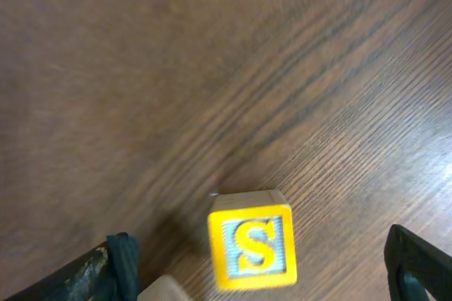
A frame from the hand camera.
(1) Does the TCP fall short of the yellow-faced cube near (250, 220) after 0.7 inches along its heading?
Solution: no
